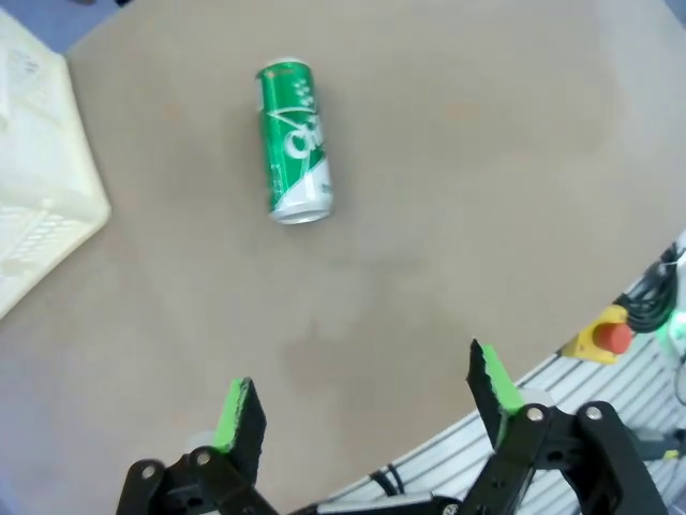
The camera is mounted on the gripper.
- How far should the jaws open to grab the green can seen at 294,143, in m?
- The green can seen at 294,143: about 0.048 meters.
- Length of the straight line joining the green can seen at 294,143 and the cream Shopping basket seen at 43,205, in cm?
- Roughly 21.0 centimeters in a straight line.
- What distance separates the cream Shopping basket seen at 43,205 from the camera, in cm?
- Close to 24.0 centimeters.
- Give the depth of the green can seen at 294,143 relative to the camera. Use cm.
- I'd say 28.8 centimeters.
